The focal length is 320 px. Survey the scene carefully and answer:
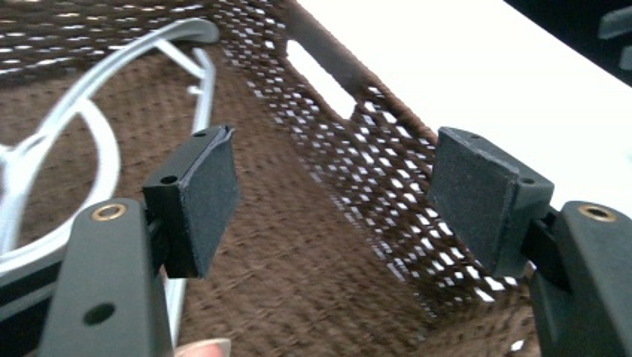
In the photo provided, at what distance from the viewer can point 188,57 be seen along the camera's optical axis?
13.18 inches

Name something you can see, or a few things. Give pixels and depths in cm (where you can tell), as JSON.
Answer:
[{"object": "hanger", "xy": [96, 134]}, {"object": "white bench", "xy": [479, 82], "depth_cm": 42.7}]

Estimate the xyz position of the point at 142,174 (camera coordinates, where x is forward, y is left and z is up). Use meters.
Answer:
(0.254, 0.137, 0.003)

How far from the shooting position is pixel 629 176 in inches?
15.22

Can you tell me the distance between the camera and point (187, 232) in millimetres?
80

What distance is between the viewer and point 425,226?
21.0 centimetres

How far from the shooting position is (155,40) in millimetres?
297

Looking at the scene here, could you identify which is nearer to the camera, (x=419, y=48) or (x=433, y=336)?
(x=433, y=336)

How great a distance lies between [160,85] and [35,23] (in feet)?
0.330

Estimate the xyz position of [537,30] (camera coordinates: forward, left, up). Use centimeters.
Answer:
(55.2, -38.0, 25.6)

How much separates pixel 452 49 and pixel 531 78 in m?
0.122

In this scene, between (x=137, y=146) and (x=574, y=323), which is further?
(x=137, y=146)

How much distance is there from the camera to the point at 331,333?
0.724 ft

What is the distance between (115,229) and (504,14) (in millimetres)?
685

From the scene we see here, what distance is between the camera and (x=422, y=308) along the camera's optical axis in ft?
0.798

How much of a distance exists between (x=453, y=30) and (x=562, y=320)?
0.523 m

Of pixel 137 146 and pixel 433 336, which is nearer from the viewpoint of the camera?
pixel 433 336

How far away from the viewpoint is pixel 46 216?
22.2 centimetres
